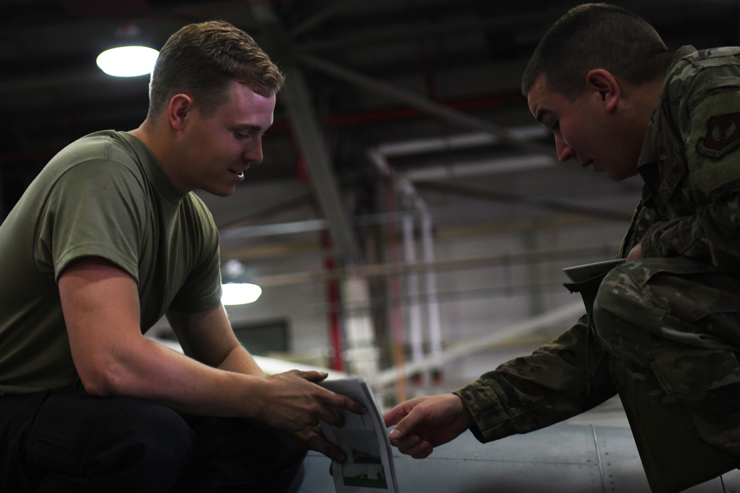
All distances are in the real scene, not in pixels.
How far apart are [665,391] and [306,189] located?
8869 mm

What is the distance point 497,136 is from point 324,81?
8.75ft

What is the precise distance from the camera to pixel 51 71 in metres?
7.79

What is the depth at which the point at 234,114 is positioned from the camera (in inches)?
68.5

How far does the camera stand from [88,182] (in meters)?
1.45

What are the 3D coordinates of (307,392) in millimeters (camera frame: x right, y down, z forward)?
(-145, 339, 1511)

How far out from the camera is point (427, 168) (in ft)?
30.7

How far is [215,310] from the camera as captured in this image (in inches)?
81.7

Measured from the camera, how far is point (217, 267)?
2104 mm

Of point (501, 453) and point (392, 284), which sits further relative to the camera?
point (392, 284)

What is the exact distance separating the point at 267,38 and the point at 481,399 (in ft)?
15.6

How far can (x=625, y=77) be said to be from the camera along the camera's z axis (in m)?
1.58

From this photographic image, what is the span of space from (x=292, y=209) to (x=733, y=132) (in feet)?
30.2

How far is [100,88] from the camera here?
8289 millimetres

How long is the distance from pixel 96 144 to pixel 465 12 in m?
6.47

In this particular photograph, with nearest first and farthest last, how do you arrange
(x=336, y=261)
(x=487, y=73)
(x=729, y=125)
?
1. (x=729, y=125)
2. (x=487, y=73)
3. (x=336, y=261)

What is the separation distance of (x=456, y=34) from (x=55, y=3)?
4.38 m

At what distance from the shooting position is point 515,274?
10.5 m

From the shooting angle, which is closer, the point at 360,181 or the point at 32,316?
the point at 32,316

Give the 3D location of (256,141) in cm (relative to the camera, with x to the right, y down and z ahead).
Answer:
(-32, -29, 182)

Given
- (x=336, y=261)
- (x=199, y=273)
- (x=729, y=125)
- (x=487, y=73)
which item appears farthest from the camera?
(x=336, y=261)

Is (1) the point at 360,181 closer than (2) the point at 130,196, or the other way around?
(2) the point at 130,196

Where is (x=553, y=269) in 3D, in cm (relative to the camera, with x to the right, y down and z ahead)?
(292, 37, 1038)
